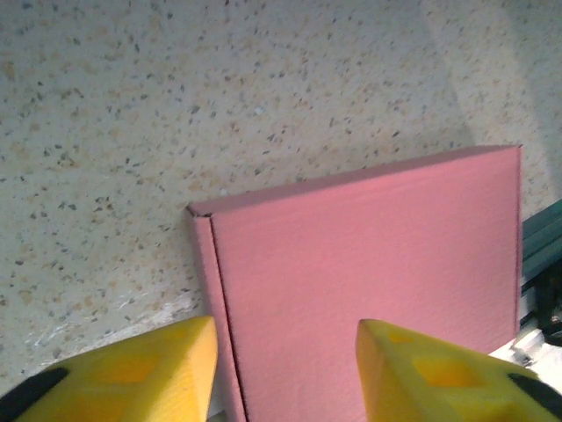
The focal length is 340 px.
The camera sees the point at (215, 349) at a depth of 3.7 inches.
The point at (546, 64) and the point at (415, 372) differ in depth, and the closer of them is the point at (415, 372).
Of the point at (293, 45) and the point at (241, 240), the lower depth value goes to the point at (241, 240).
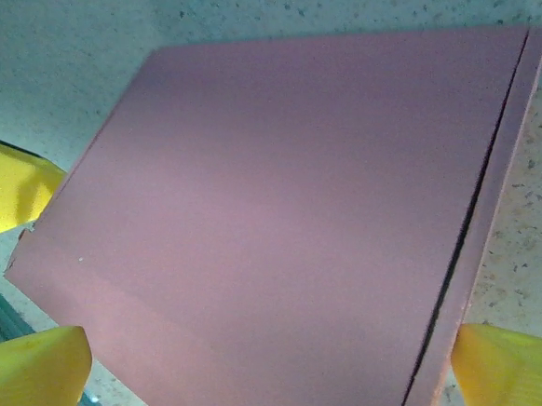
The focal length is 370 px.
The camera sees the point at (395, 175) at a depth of 4.4 inches.
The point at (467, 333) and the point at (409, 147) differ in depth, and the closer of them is the point at (467, 333).
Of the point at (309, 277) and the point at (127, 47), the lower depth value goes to the point at (309, 277).
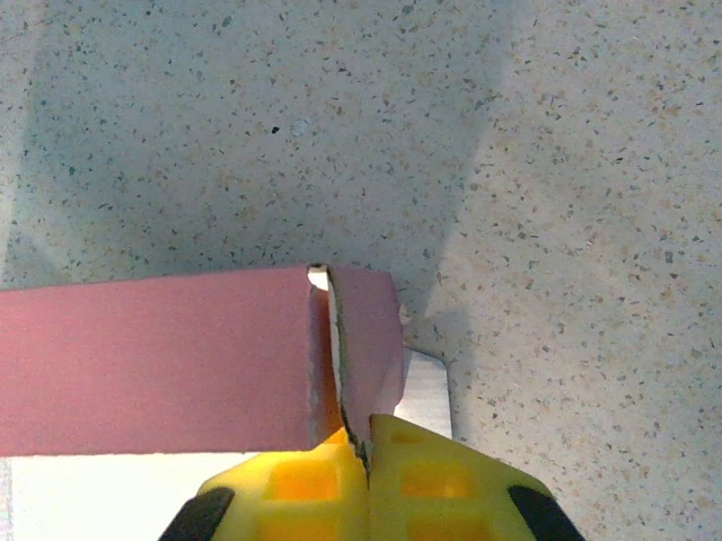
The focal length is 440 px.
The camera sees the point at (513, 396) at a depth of 7.3 inches.
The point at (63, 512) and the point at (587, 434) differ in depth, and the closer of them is the point at (587, 434).
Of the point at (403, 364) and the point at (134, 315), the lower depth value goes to the point at (134, 315).
